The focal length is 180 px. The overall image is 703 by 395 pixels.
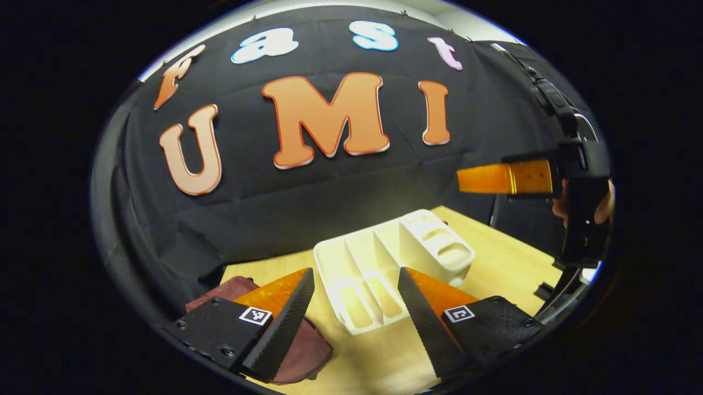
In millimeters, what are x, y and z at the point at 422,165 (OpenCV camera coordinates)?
(283, -164, 635)

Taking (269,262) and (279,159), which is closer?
(279,159)

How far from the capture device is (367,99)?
453mm

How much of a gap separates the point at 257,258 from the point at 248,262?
70 mm

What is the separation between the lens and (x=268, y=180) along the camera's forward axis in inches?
19.36

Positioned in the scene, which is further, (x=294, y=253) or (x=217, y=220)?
(x=294, y=253)

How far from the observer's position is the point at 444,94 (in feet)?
1.650

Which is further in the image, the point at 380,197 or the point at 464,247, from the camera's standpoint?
the point at 380,197

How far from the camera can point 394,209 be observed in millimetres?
710

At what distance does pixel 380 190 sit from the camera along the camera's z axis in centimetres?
64.0

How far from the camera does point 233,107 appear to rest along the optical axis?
348 mm

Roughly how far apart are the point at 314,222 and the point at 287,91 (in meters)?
0.504

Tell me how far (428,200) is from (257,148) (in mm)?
710

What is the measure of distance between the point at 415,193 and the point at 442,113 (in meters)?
0.397

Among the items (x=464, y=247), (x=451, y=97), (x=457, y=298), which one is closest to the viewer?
(x=457, y=298)

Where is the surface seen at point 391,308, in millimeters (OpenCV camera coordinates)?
(106, 304, 360)

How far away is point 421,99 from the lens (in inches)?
19.57

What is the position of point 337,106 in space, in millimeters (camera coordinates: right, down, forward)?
(-36, -317, 440)

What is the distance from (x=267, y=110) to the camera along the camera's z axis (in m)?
0.390

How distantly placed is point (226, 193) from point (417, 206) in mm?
748

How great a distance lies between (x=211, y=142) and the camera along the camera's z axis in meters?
0.370

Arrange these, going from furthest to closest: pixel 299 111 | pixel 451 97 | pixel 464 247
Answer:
pixel 451 97 → pixel 299 111 → pixel 464 247

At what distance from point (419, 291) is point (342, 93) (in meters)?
0.546
